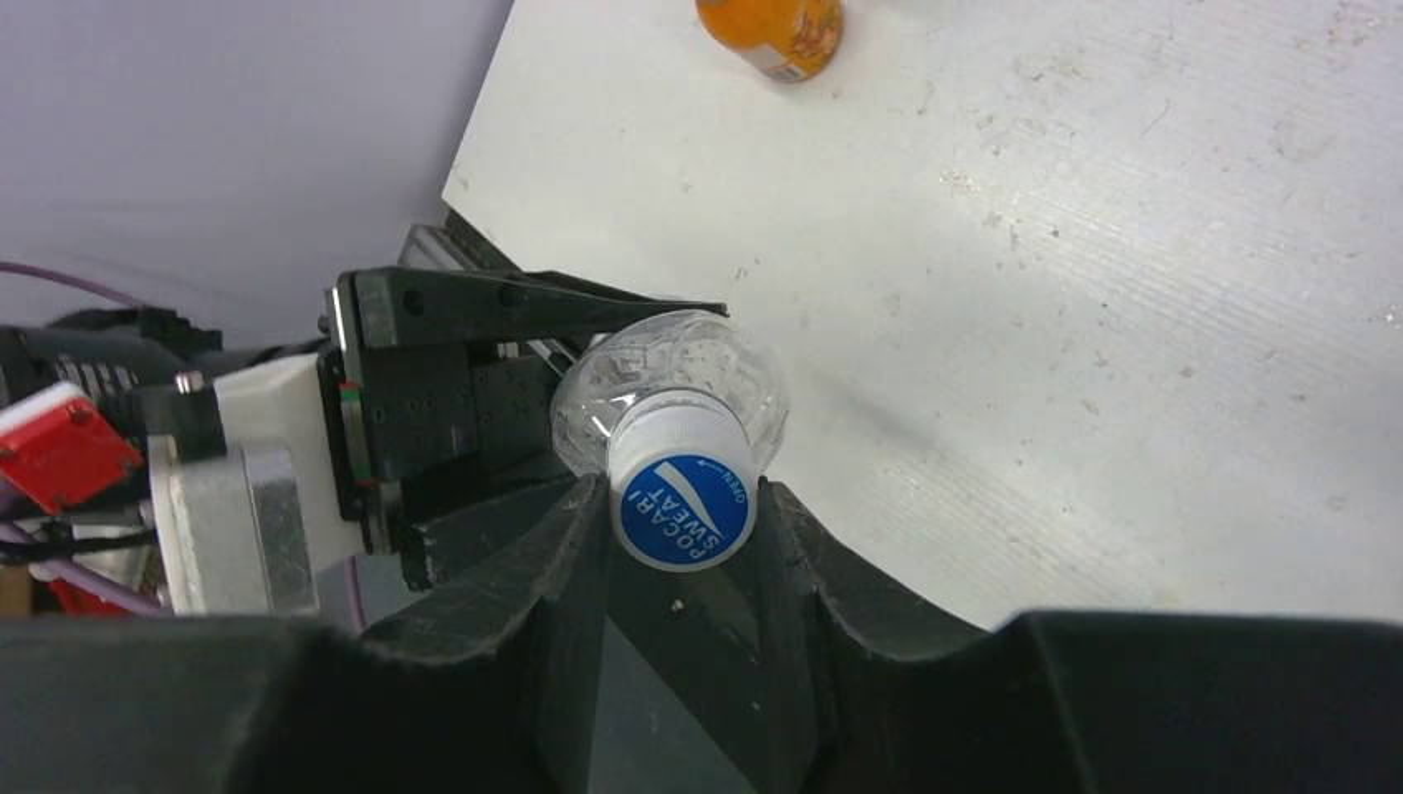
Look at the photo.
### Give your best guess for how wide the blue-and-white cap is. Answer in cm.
Roughly 2.8 centimetres.

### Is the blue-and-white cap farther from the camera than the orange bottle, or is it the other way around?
The orange bottle.

